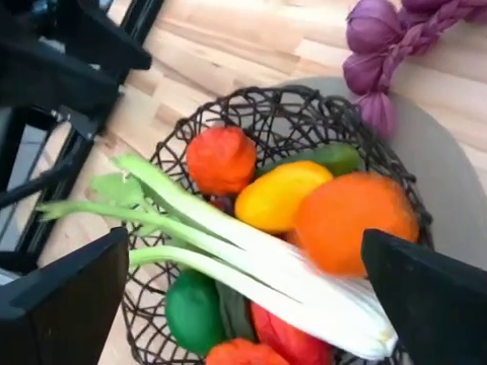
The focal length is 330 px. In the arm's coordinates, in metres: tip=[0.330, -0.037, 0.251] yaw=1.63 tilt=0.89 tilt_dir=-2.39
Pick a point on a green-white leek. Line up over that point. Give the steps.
Green-white leek: at (329, 305)
Going straight down, the gripper lands at: (402, 268)
Gap right in the image: about -0.036 m
Gap up in the image: about -0.030 m
Image right, in the arm's axes = (cos(yaw), sin(yaw)) = (cos(1.63), sin(1.63)) = (-0.059, 0.998)
Image up, in the arm's axes = (-sin(yaw), cos(yaw)) = (-0.998, -0.059)
Move = gap right * image right + gap up * image up = -0.036 * (-0.059, 0.998) + (-0.030) * (-0.998, -0.059) = (0.032, -0.034) m
Goal = tip + move = (0.330, -0.037) + (0.032, -0.034) = (0.362, -0.071) m
Length of the move = sqrt(0.032^2 + (-0.034)^2) = 0.047 m
Lined up already (within 0.02 m)? 0.047 >= 0.02, so no
